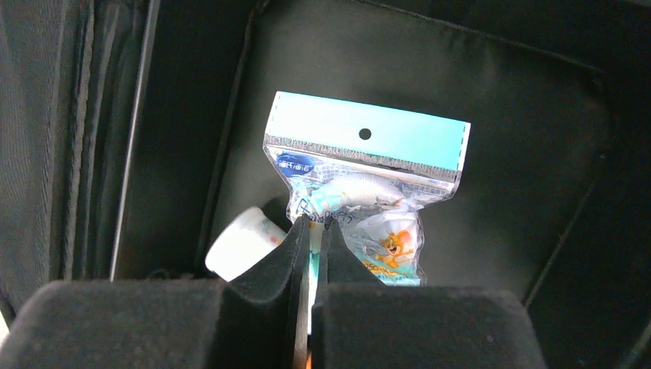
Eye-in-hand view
Is point column 550, row 194 more distant from the camera than 30cm? Format: JSON
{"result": false}
Distance, point column 277, row 115 to point column 345, row 31 in centimeters? Format: JSON
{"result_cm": 8.8}
Looking at this photo, what's the depth of point column 345, row 31 in centimeters? Format: JSON
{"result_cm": 19.1}
how far away is point column 313, row 174 from the camera in this shot
Answer in centimeters. Format: JSON
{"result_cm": 13.8}
Please report the distance between the lens and point column 420, row 101. Answer in centimeters. Format: JSON
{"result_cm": 18.8}
Work out how far point column 297, row 119 is from the camera's viewpoint. Answer in centimeters. Format: JSON
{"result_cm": 13.3}
